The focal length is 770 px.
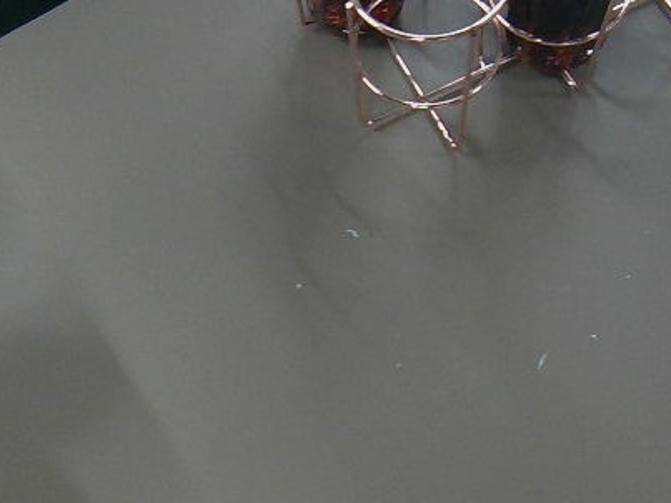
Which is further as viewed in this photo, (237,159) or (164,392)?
(237,159)

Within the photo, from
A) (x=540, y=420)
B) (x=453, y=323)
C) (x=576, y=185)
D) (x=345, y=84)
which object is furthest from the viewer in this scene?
(x=345, y=84)

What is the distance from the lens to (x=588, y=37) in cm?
46.7

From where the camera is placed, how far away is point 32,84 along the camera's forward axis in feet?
1.747

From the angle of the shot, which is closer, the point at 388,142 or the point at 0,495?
the point at 0,495

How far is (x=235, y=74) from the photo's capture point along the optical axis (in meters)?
0.523

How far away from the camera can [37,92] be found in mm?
530

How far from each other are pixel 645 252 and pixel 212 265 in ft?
0.845

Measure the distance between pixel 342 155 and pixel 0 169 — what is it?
21.7cm

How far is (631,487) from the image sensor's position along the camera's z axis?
398 mm

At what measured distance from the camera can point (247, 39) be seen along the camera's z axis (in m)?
0.533

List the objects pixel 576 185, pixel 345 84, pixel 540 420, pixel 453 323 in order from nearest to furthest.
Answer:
pixel 540 420, pixel 453 323, pixel 576 185, pixel 345 84

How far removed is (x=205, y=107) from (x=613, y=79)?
263 mm

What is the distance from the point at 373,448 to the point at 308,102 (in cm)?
22.7

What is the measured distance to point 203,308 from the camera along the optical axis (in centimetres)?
45.9

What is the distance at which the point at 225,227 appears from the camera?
1.572ft

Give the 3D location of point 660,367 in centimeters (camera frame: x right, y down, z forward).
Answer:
(18.2, 6.5, 42.2)

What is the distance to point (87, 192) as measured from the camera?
0.497 m

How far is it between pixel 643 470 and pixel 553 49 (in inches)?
10.01

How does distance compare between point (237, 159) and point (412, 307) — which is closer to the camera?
point (412, 307)

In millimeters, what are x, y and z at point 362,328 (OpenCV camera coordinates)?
(15, 45, 446)

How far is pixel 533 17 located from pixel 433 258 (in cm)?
15.3

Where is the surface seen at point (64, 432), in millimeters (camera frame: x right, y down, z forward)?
(-152, 101, 436)
